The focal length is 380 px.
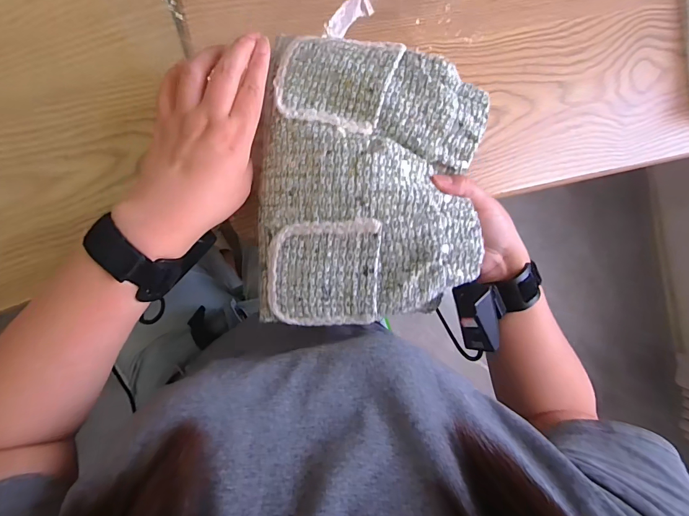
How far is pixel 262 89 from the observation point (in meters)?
0.285

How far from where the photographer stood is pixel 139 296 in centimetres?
26.8

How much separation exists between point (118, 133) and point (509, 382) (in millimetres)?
461

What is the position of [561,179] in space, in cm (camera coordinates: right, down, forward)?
(23.6, -8.5, 41.2)

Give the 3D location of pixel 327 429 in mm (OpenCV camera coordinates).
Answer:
(-11, 111, 243)

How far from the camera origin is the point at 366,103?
29.6 cm

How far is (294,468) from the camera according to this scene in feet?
0.722

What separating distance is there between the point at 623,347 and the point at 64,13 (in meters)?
1.653

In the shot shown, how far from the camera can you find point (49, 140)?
0.350m

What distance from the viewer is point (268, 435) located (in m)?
0.236

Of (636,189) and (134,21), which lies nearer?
(134,21)

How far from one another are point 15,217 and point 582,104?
0.578 m

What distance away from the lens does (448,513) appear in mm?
195

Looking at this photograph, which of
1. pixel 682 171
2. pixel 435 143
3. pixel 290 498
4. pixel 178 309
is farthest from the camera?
pixel 682 171

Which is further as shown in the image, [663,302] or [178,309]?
[663,302]

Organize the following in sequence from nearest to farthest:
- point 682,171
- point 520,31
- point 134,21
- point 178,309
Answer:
point 134,21 → point 520,31 → point 178,309 → point 682,171

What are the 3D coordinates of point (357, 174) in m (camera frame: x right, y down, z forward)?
(0.010, -0.064, 0.291)

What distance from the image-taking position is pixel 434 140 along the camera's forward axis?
0.307 meters

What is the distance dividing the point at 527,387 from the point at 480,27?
0.373m

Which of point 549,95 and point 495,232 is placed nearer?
point 495,232

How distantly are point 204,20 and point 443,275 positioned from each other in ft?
1.049

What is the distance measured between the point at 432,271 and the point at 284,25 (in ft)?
0.904

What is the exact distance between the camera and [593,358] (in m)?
1.315
